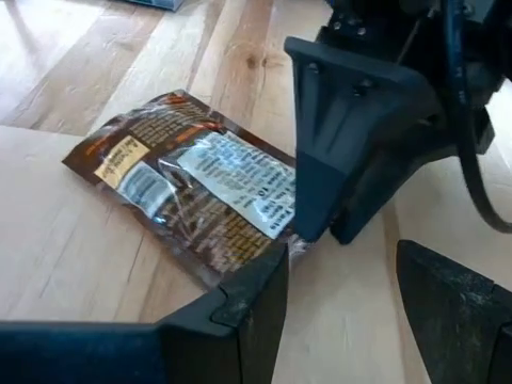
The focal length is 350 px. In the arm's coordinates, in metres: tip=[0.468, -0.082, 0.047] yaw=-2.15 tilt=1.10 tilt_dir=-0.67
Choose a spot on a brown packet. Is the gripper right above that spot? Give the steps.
Brown packet: pixel (202, 180)
Spot straight below the gripper: (309, 321)
Offset right in the image ≈ -0.056 m
Offset up in the image ≈ 0.060 m
Image right, in the arm's axes = (cos(yaw), sin(yaw)) = (cos(-2.15), sin(-2.15)) = (-0.547, -0.837)
Image up, in the arm's axes = (-sin(yaw), cos(yaw)) = (0.837, -0.547)
Move = offset right × image right + offset up × image up = -0.056 × (-0.547, -0.837) + 0.060 × (0.837, -0.547) = (0.081, 0.014) m
New position = tip + move = (0.468, -0.082) + (0.081, 0.014) = (0.549, -0.068) m
Length of the move = √(0.081² + 0.014²) = 0.082 m
Lined up (within 0.02 m)? 0.082 ≥ 0.02, so no
